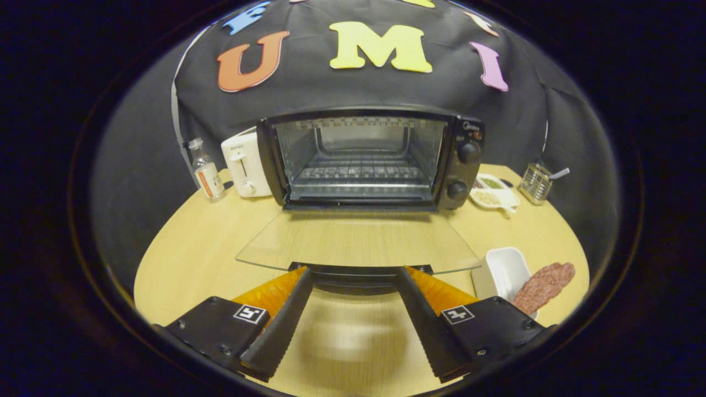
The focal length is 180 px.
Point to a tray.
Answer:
(507,271)

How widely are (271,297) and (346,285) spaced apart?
8.0cm

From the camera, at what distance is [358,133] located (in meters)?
0.450

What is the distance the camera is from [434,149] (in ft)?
0.858

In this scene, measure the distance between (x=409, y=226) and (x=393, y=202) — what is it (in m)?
0.055

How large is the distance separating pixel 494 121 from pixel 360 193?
0.694 meters

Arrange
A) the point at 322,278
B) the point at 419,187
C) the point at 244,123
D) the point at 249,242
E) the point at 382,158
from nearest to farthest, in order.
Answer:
the point at 322,278 < the point at 249,242 < the point at 419,187 < the point at 382,158 < the point at 244,123

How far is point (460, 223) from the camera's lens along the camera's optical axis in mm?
287

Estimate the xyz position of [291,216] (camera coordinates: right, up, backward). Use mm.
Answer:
(-124, -33, -315)

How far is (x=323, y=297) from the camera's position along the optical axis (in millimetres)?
179

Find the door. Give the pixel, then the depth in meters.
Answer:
(359, 240), 0.264 meters

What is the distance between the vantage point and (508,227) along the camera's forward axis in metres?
0.262

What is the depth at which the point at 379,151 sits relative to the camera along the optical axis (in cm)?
45.6

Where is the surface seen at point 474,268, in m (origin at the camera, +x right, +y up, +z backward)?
(0.159, -0.105, -0.186)

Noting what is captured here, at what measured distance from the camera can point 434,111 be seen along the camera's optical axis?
0.198 meters

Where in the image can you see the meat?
(543,287)

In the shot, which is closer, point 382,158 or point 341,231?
point 341,231

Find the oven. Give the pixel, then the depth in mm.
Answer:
[364,157], 423 mm

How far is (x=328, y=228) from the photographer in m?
0.289

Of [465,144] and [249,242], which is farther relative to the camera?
[249,242]

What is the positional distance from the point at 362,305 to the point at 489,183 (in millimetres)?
462
